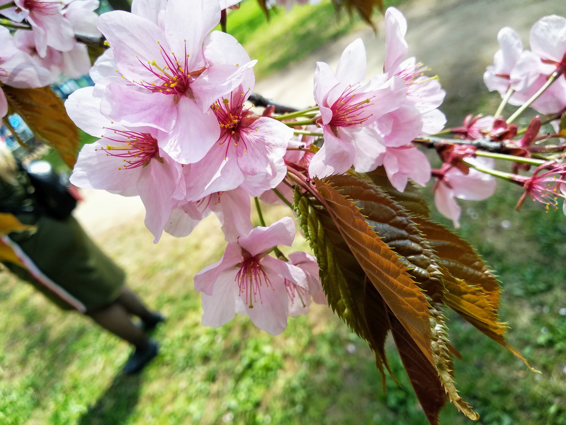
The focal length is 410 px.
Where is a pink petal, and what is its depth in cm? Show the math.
Location: (157, 195)
Edges: (156, 159), (157, 242)
Apparent size = sqrt((157 - 156)^2 + (242 - 159)^2) = 83 px
Real size: about 2.1 cm
Distance from the camera = focal length * real size / apparent size = 410 * 2.1 / 83 = 10.4 cm
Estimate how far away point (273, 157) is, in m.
0.097
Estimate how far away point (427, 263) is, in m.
0.096
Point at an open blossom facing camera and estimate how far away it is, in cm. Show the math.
Location: (125, 161)
Edges: (67, 100), (171, 210)
Apparent size = sqrt((171 - 67)^2 + (210 - 100)^2) = 151 px
Real size: about 3.8 cm
Distance from the camera = focal length * real size / apparent size = 410 * 3.8 / 151 = 10.3 cm
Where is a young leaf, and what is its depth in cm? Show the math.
Location: (343, 277)
Edges: (297, 187), (384, 384)
Apparent size = sqrt((384 - 297)^2 + (384 - 187)^2) = 215 px
Real size: about 5.4 cm
Distance from the camera = focal length * real size / apparent size = 410 * 5.4 / 215 = 10.3 cm
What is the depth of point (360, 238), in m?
0.094
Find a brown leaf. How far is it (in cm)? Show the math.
Location: (380, 267)
Edges: (316, 178), (431, 362)
Apparent size = sqrt((431 - 316)^2 + (362 - 178)^2) = 217 px
Real size: about 4.8 cm
Distance from the camera = focal length * real size / apparent size = 410 * 4.8 / 217 = 9.1 cm
